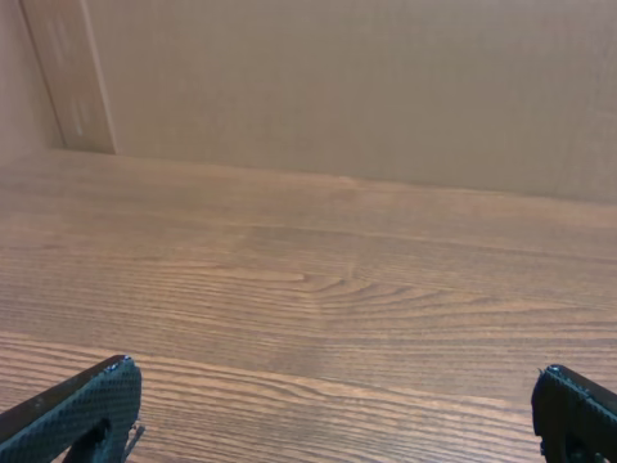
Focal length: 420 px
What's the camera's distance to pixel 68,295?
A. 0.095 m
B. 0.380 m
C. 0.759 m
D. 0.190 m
B
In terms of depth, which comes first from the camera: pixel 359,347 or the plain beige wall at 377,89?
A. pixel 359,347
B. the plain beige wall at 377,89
A
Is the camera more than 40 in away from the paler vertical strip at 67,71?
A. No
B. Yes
A
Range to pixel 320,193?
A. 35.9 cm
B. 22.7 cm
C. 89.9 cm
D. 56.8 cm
D
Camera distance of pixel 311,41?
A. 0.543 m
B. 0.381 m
A
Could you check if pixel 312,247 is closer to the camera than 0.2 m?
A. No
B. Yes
A
